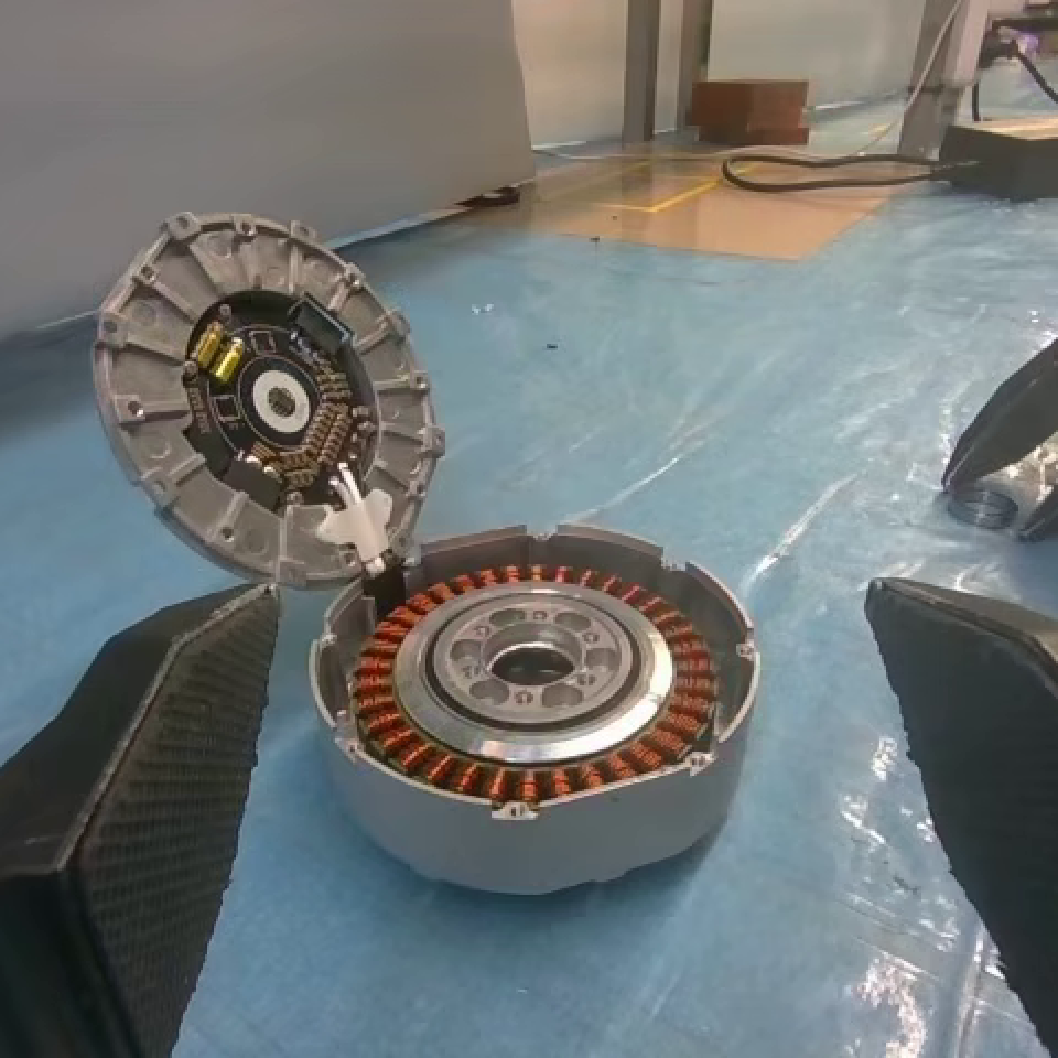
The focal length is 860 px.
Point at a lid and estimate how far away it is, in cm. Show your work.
Pixel: (256, 375)
Endpoints: (122, 279), (413, 524)
Span in the image = sqrt((413 - 122)**2 + (524 - 279)**2) = 380 px
Physical span ~ 9.0 cm
Depth = focal length * physical span / span in the image = 860 * 9.0 / 380 = 20.4 cm
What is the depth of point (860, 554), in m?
0.272
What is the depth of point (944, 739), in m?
0.086
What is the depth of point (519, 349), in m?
0.451
